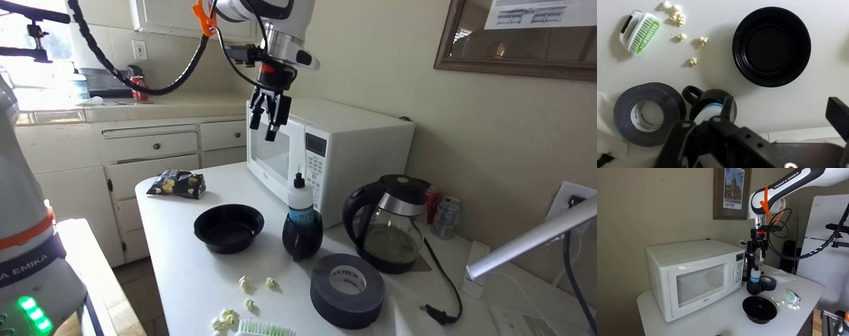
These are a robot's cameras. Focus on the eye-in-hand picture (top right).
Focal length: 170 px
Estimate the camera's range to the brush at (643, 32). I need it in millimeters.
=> Approximately 397 mm.
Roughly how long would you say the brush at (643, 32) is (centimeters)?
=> Approximately 10.1 cm.
